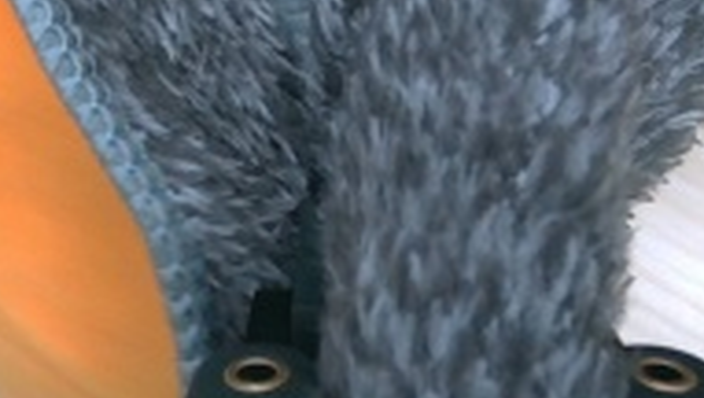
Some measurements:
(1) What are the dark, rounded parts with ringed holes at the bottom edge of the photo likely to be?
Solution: Probably the gripper's fingertips
(2) Could you estimate how much farther pixel (x=130, y=105) is from the camera than pixel (x=606, y=270)? [cm] Leave out the unit.
Solution: 2.1
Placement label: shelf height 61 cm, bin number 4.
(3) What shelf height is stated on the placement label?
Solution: 61 cm
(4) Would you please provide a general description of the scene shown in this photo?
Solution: A shaggy, grey-blue item fills most of the view, with a light blue stitched edge running along its left side. A smooth orange surface is visible at the left, and a pale, whitish surface appears at the right. Two dark, rounded parts with metallic rings are at the bottom edge, and they are probably the tips of the gripper.
(5) I need to know which of the grey fluffy cloth @ (x=451, y=86) and pixel (x=27, y=57) is farther from the camera.
Solution: pixel (x=27, y=57)
(6) Report the depth value at pixel (x=12, y=38). [cm] Leave out the unit.
Solution: 10.0
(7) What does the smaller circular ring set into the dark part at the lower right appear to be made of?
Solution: It appears to be made of metal.
